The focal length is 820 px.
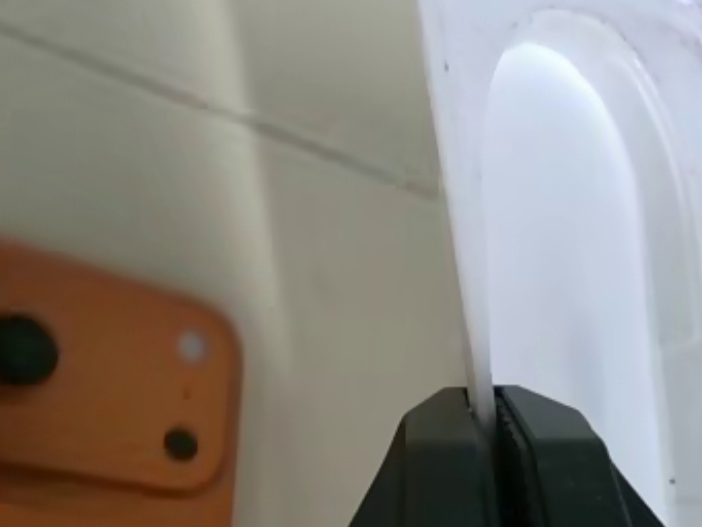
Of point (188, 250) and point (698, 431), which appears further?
point (188, 250)

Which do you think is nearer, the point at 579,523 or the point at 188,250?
the point at 579,523

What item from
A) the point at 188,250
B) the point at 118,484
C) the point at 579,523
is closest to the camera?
the point at 579,523

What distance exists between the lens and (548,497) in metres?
0.067

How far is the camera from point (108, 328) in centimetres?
15.9

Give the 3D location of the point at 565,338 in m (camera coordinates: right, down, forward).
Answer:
(0.038, 0.014, 0.143)

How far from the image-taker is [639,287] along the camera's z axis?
16.0 cm

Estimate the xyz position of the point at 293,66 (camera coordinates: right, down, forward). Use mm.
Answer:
(-16, -55, 238)

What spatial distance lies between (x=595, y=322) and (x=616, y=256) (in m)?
0.016

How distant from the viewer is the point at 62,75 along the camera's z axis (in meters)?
0.193

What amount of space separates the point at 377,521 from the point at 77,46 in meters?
0.163

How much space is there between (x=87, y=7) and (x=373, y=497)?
0.558 ft

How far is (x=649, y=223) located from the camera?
16.4 cm

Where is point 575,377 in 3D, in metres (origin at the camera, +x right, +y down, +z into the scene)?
(0.040, 0.021, 0.142)

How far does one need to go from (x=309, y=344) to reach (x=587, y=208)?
3.00 inches

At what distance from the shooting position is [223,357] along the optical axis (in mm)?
170

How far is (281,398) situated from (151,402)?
3.8 centimetres

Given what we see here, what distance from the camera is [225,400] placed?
0.546 feet

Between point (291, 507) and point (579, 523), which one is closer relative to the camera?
point (579, 523)

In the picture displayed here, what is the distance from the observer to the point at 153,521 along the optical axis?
149mm

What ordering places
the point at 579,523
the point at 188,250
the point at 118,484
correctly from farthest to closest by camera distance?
the point at 188,250
the point at 118,484
the point at 579,523

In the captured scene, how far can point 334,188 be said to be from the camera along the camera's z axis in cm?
22.7

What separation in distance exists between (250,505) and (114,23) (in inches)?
4.76
